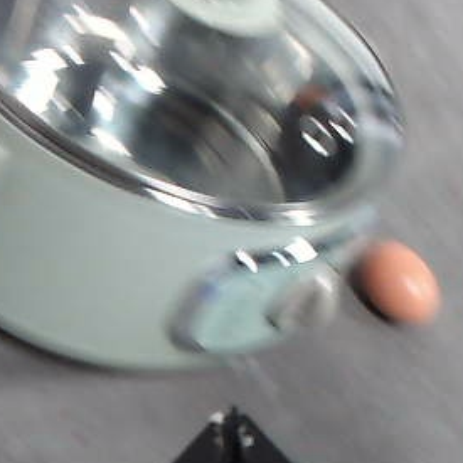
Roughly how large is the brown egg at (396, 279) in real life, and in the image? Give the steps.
True span ≈ 6.2 cm
Endpoints: (367, 250), (433, 317)
Apparent span = sqrt((433 - 367)^2 + (317 - 250)^2) = 94 px
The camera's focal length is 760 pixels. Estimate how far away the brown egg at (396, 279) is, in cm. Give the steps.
Depth = focal length * true span / apparent span = 760 * 6.2 / 94 = 50.1 cm
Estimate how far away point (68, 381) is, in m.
0.383
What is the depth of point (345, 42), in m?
0.443
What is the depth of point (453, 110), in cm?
74.5
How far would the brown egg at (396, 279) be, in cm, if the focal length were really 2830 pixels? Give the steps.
Depth = focal length * true span / apparent span = 2830 * 6.2 / 94 = 186.7 cm
